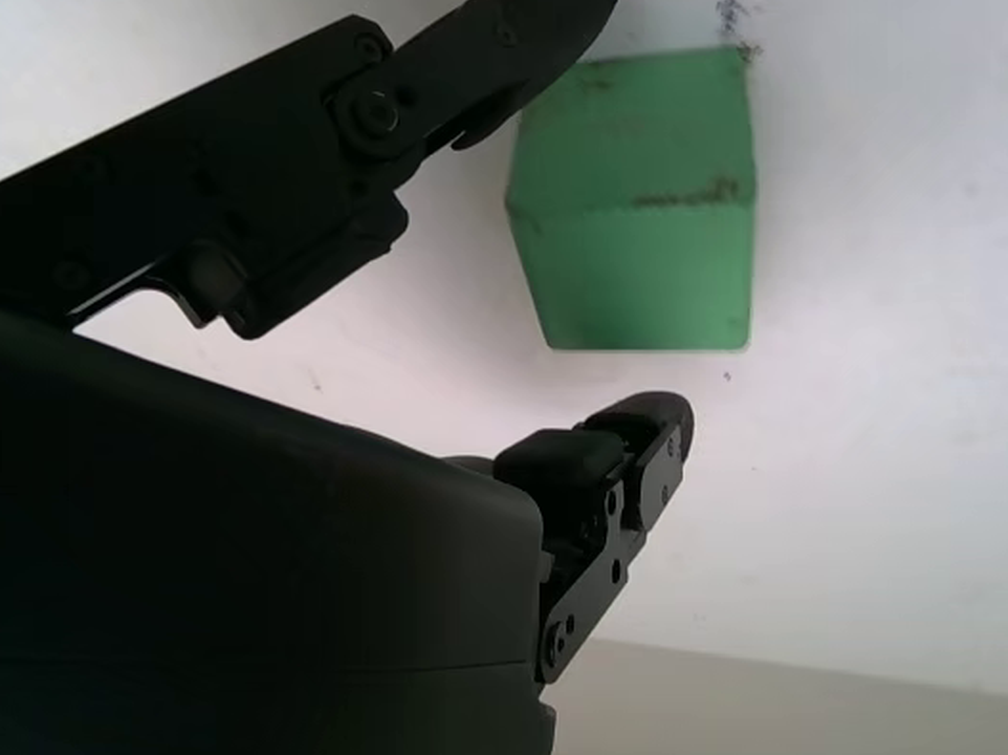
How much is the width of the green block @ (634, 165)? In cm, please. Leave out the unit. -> 5
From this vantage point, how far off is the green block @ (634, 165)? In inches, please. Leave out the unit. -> 6
